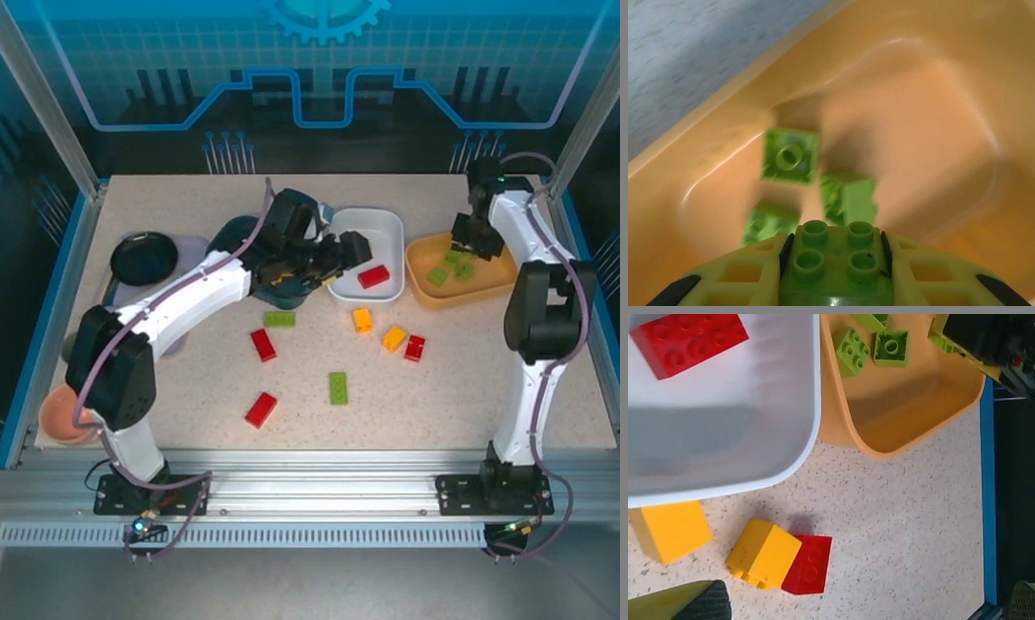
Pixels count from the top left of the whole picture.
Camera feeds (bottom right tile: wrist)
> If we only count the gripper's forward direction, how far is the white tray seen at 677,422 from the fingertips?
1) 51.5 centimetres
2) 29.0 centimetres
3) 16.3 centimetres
3
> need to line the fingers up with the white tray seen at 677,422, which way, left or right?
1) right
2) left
2
